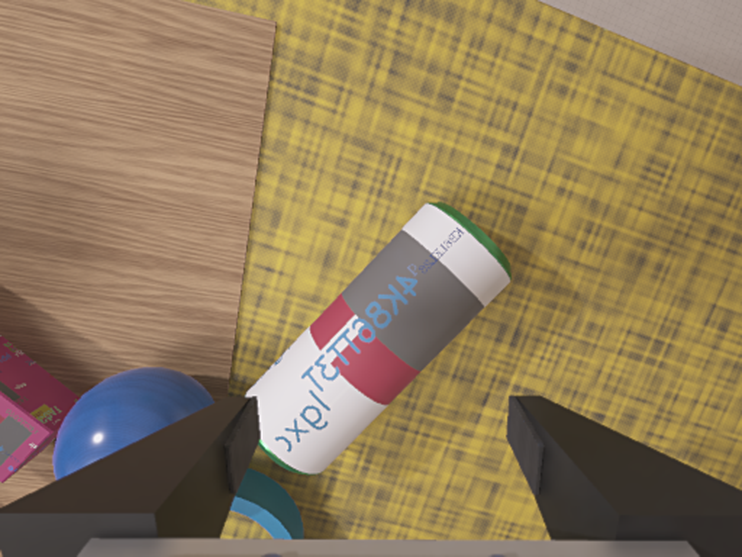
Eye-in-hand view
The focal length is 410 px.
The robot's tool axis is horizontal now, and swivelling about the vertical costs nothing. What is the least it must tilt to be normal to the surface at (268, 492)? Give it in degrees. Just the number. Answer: 0
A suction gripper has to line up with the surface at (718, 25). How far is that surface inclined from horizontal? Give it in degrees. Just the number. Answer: 0
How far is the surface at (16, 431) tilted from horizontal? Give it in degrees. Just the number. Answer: 0
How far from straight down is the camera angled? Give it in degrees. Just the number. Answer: 10
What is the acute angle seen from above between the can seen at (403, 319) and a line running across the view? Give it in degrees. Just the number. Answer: 46
